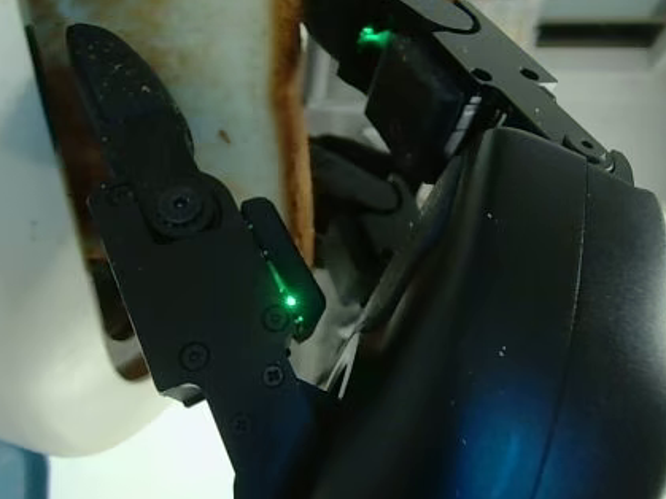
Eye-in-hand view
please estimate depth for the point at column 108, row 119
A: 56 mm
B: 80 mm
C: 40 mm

B

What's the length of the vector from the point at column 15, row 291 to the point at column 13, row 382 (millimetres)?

19 mm.

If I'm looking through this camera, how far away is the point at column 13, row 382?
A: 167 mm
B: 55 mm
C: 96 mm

C

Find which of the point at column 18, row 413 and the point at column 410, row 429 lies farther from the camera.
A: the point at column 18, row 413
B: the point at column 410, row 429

A

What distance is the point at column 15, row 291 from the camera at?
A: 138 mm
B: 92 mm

B

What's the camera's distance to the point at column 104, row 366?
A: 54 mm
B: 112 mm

B

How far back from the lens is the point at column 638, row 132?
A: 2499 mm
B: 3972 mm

B

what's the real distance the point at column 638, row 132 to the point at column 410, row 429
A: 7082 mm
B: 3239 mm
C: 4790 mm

C

